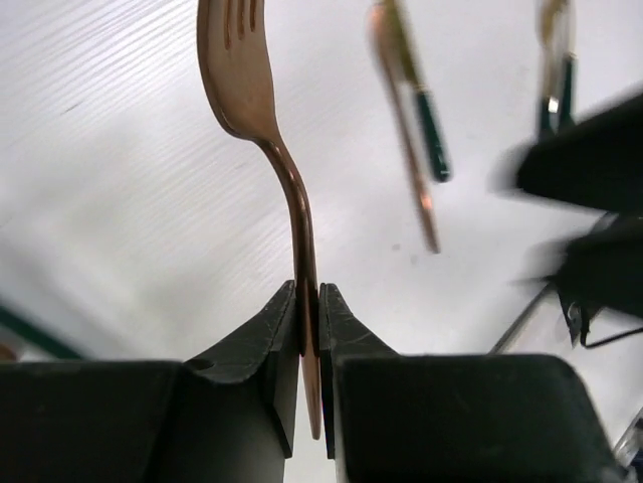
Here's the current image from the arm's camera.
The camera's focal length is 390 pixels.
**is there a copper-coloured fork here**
Yes.

